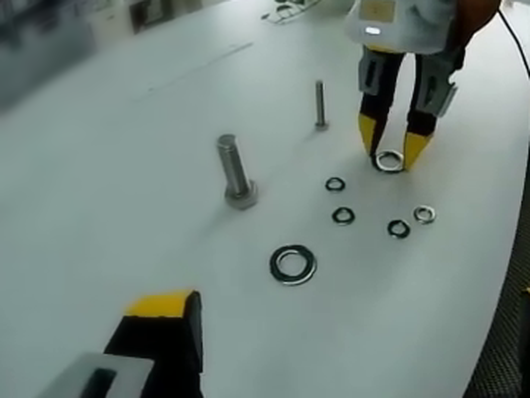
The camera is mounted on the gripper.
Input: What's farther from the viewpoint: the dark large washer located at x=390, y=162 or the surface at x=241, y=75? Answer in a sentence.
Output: I'd go with the surface at x=241, y=75.
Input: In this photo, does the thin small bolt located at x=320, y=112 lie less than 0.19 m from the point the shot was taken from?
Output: no
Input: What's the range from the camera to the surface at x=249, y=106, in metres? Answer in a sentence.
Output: Its depth is about 0.421 m.
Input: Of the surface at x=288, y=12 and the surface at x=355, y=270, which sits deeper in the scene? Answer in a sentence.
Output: That's the surface at x=288, y=12.
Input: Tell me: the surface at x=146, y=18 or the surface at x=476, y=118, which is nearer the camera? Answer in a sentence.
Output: That's the surface at x=476, y=118.
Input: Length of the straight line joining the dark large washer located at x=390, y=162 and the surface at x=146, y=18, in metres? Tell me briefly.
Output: approx 3.161 m
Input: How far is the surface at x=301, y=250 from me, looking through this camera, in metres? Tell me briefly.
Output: Looks like 0.242 m.
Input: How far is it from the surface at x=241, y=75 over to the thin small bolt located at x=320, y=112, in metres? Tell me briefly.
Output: Close to 0.228 m.
